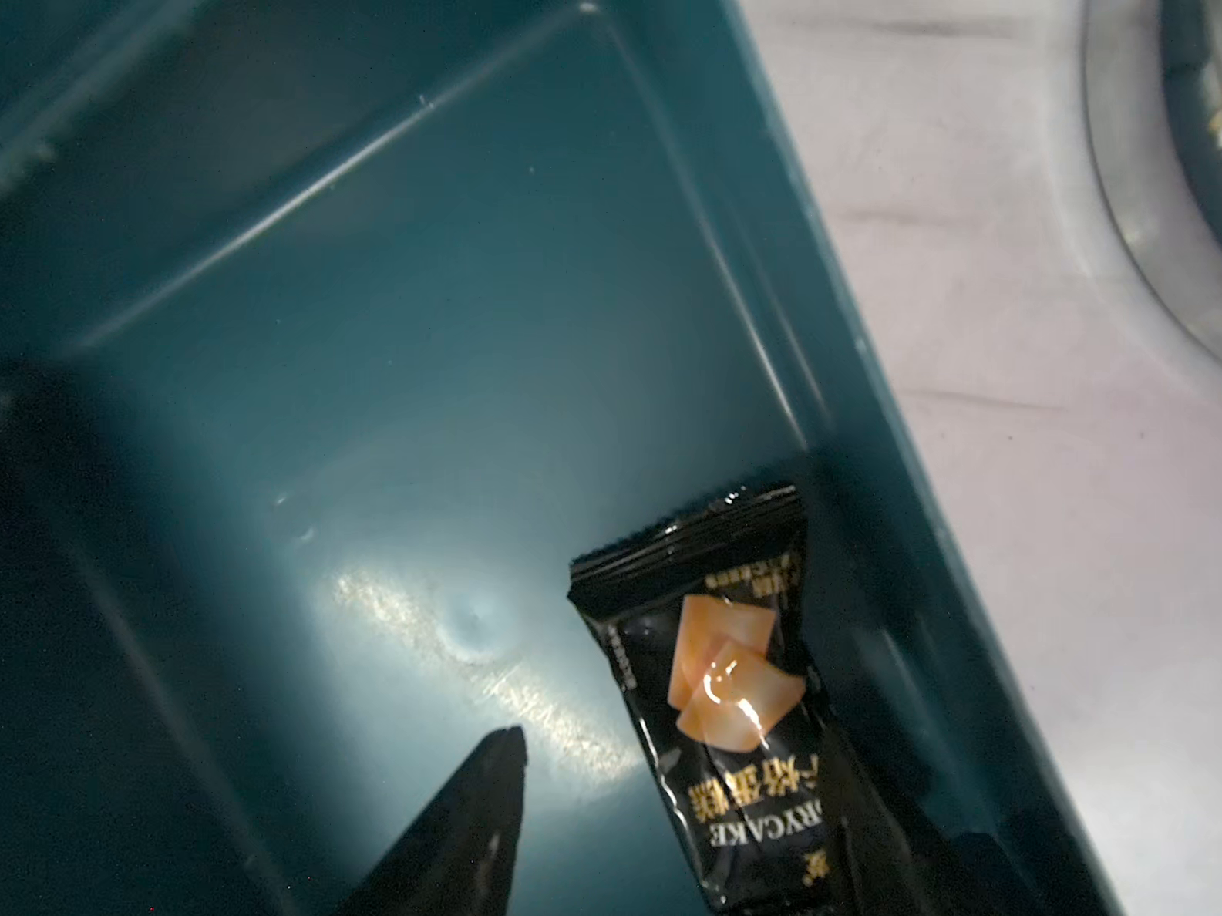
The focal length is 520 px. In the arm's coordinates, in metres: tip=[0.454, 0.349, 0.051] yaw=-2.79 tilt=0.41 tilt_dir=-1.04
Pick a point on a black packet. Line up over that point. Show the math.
Black packet: pixel (718, 679)
Where the gripper would land: (684, 724)
Gap right in the image ≈ 0.007 m
Gap up in the image ≈ 0.009 m
Image right, in the arm's axes = (cos(yaw), sin(yaw)) = (cos(-2.79), sin(-2.79)) = (-0.939, -0.344)
Image up, in the arm's axes = (-sin(yaw), cos(yaw)) = (0.344, -0.939)
Move = gap right * image right + gap up * image up = 0.007 * (-0.939, -0.344) + 0.009 * (0.344, -0.939) = (-0.003, -0.011) m
New position = tip + move = (0.454, 0.349) + (-0.003, -0.011) = (0.451, 0.338) m
Distance to move = sqrt((-0.003)^2 + (-0.011)^2) = 0.011 m
Lined up before the move (within 0.02 m)? 0.011 < 0.02, so yes
